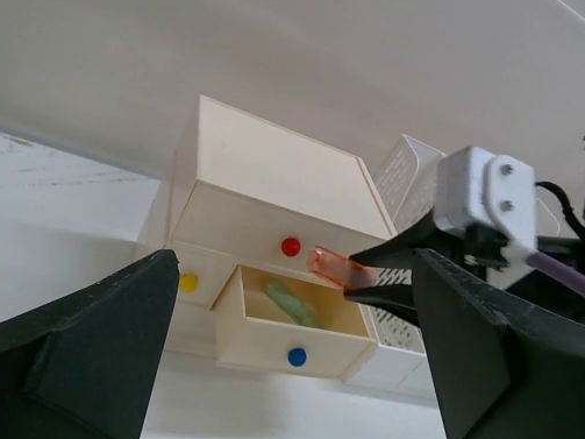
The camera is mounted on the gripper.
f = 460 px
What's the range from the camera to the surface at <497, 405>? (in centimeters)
The camera is 8.2 cm from the surface at <497, 405>.
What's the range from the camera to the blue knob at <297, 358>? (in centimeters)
The camera is 45.8 cm from the blue knob at <297, 358>.
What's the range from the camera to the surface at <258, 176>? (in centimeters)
The camera is 44.6 cm from the surface at <258, 176>.
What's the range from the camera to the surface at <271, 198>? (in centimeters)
The camera is 42.5 cm from the surface at <271, 198>.
